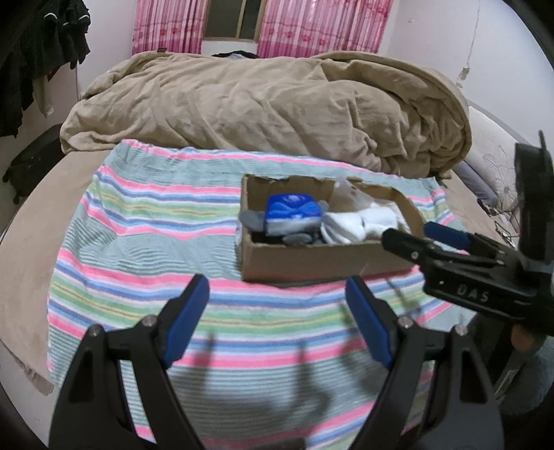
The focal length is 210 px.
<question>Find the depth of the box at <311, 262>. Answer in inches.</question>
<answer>Roughly 8.3 inches.</answer>
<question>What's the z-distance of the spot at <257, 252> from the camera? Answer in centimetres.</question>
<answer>18.7 centimetres from the camera.</answer>
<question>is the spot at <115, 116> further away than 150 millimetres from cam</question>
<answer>yes</answer>
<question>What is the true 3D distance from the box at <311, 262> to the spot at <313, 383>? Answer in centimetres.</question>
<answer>12.7 centimetres</answer>
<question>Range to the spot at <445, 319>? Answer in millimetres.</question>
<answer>Approximately 235 millimetres.</answer>
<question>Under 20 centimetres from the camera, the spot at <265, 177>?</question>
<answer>no</answer>
